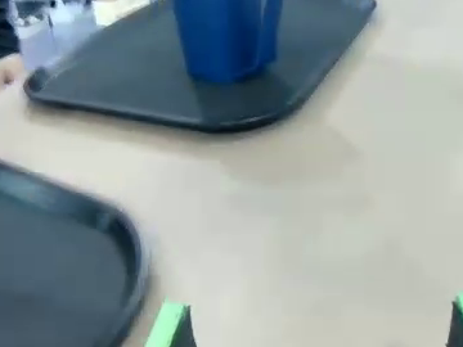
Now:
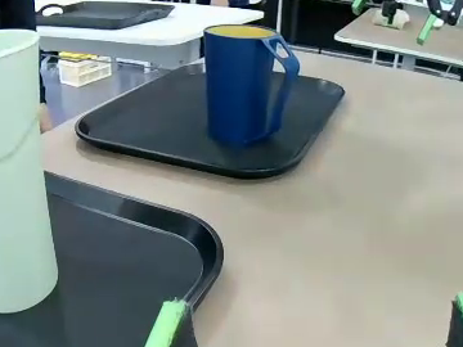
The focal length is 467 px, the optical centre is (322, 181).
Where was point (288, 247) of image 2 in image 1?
[264, 249]
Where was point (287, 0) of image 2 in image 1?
out of view
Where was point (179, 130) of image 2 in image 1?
[152, 70]
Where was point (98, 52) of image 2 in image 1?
out of view
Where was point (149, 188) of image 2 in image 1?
[91, 158]
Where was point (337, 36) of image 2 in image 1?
out of view
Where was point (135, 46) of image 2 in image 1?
out of view
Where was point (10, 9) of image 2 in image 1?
out of view
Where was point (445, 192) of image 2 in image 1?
out of view
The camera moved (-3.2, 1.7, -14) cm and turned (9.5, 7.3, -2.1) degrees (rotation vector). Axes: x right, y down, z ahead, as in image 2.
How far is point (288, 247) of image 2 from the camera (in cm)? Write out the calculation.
Same point in image 1: (264, 249)
Lens distortion: small
Corrected for the turn = (264, 249) rotated by (-9.5, -7.3, 2.1) degrees = (194, 330)
Shift in x = 194 − 288 = -94 px
Pixels from centre = 194 − 322 = -128 px
Depth = (focal length × move right − pixels from centre × move ahead) ÷ shift = (467 × (-3.2) − (-128) × (-14)) ÷ (-94) = (-1494.4 − 1792) ÷ (-94) = -3286.4 ÷ (-94) = 35.0 cm
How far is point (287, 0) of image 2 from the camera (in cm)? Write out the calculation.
Same point in image 1: out of view, so can't triangulate
Depth ≈ 452.7 cm
